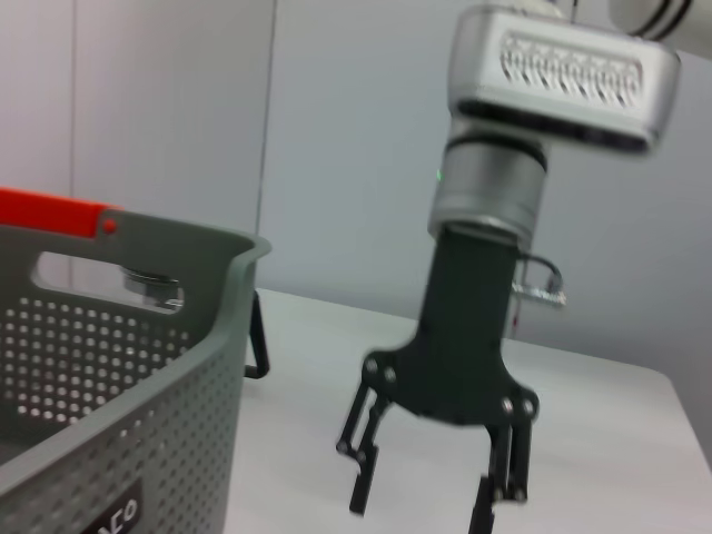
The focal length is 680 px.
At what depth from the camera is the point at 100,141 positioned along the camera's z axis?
632 mm

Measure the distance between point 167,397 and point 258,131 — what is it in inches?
26.98

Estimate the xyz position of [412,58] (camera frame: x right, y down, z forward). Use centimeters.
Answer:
(8.4, -28.2, 89.7)

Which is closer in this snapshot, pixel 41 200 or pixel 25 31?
pixel 41 200

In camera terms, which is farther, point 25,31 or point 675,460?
point 675,460

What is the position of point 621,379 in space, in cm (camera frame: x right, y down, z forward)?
(32.1, 12.8, 80.5)

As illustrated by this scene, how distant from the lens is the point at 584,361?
0.86 metres

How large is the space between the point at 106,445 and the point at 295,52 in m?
0.76

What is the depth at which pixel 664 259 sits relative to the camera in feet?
2.91

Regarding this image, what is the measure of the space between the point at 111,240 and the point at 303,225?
54.3cm

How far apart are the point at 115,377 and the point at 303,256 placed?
1.787 ft

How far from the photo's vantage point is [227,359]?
0.37 metres

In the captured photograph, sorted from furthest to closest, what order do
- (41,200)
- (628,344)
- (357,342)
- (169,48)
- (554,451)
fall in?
(628,344) → (357,342) → (169,48) → (554,451) → (41,200)

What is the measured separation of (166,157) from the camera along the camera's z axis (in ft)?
2.42

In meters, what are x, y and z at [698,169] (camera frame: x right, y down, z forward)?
(0.438, -0.128, 0.858)

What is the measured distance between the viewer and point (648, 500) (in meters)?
0.55

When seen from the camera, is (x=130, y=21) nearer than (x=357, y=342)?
Yes

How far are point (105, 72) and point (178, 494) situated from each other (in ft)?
1.41

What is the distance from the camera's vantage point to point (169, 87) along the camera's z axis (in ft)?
2.35

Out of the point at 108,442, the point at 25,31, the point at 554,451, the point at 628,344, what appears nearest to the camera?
the point at 108,442

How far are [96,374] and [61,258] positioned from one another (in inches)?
7.62

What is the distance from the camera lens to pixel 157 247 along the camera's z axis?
442mm

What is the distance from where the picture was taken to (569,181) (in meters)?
0.90
